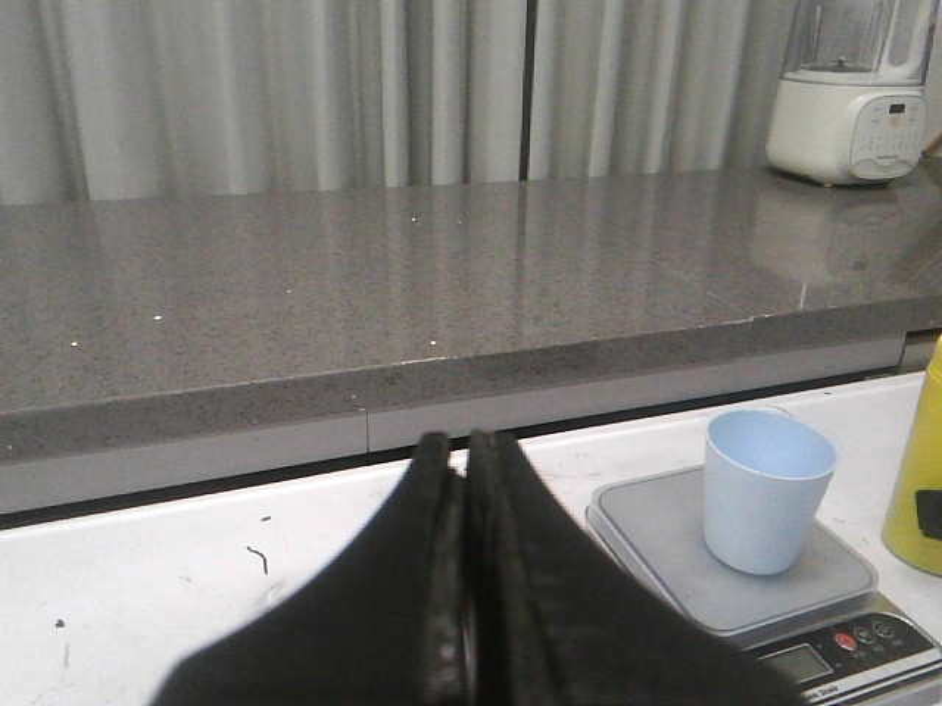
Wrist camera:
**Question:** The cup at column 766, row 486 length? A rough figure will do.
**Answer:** Physically, the cup at column 766, row 486 is about 10 centimetres in length.

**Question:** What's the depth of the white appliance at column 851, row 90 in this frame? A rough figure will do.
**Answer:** The photo places the white appliance at column 851, row 90 at a depth of 116 centimetres.

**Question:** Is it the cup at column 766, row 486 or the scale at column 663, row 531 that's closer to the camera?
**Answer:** Between the cup at column 766, row 486 and the scale at column 663, row 531, the lens is nearest to the cup.

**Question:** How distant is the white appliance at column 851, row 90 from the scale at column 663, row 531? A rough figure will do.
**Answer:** From the scale at column 663, row 531 to the white appliance at column 851, row 90 it is 96 centimetres.

